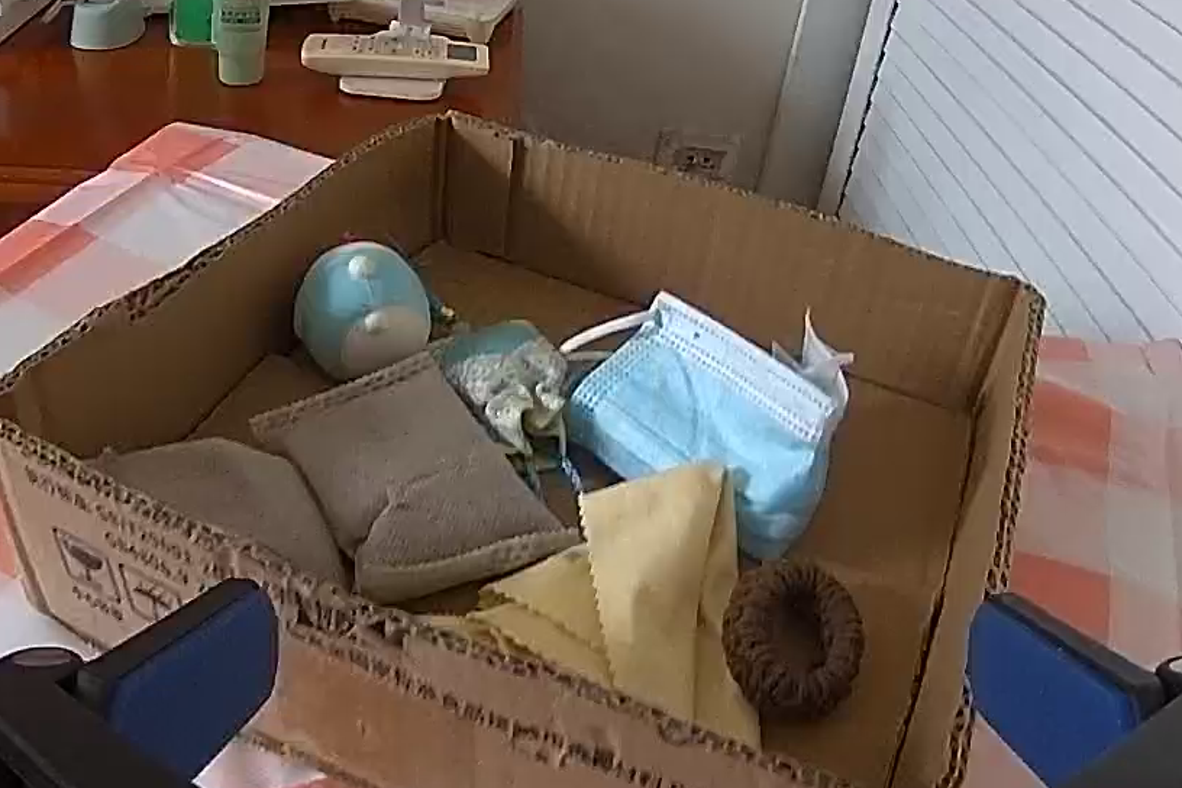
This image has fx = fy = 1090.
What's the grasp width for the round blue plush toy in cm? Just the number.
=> 4.6
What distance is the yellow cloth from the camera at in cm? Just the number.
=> 28.2
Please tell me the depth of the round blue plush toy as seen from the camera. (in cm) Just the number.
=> 34.8
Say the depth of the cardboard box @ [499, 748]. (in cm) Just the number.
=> 22.2
